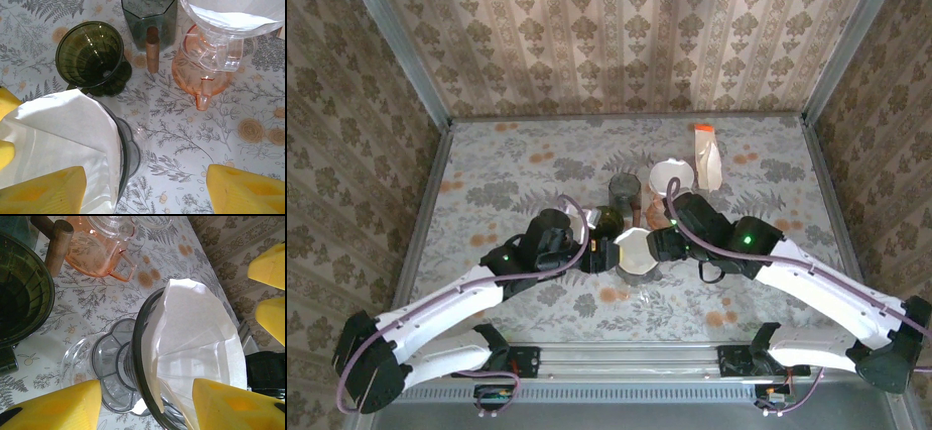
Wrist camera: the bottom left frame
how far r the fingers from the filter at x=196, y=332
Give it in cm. That's about 7.8 centimetres.
